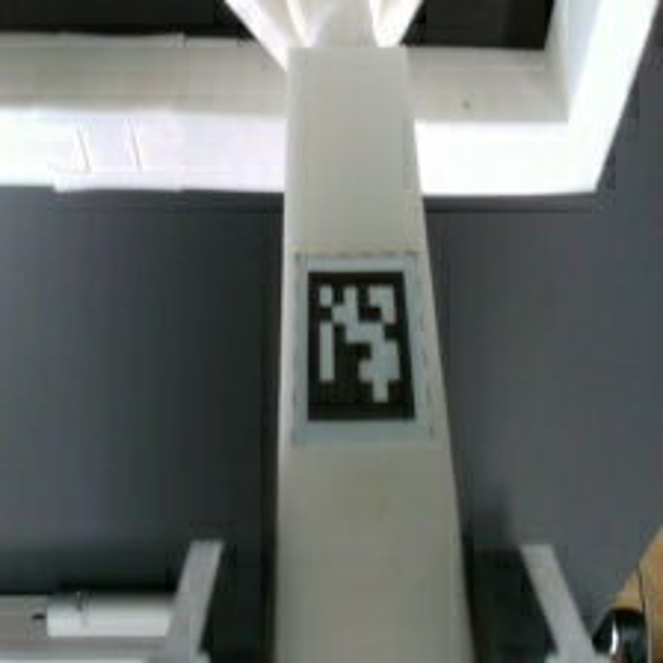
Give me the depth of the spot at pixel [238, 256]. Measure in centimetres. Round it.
roughly 25 cm

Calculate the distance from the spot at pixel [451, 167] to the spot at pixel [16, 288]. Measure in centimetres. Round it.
roughly 23 cm

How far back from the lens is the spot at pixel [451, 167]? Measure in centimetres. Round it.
roughly 19 cm

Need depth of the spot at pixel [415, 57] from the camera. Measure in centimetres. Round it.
roughly 20 cm

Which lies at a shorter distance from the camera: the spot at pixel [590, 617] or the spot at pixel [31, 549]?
the spot at pixel [31, 549]

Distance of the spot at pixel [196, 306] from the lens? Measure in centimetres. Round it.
roughly 27 cm

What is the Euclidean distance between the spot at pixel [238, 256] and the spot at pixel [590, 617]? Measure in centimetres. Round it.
roughly 41 cm

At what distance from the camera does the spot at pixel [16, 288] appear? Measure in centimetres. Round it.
roughly 26 cm

